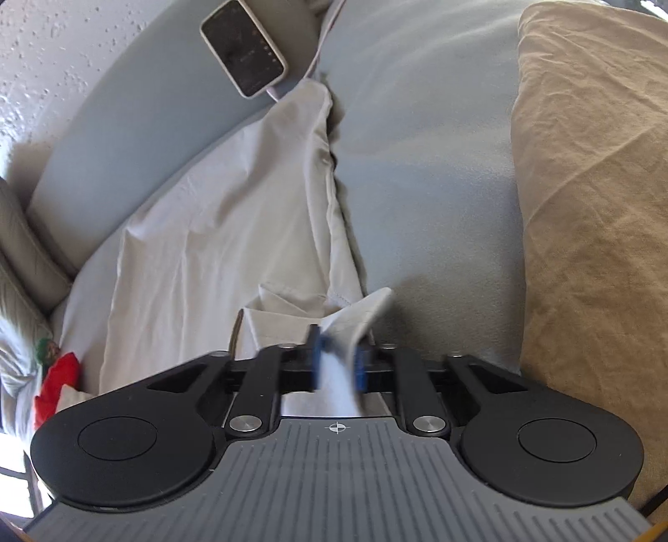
camera depth of the surface at (358,23): 26.7cm
the surface at (245,97) z-depth: 40.1cm
greater camera distance (the surface at (550,177), the surface at (178,294)): the surface at (178,294)
the surface at (448,236) camera depth: 14.6cm
viewer distance to the surface at (244,235): 29.5cm
the surface at (98,315) depth estimate: 41.8cm
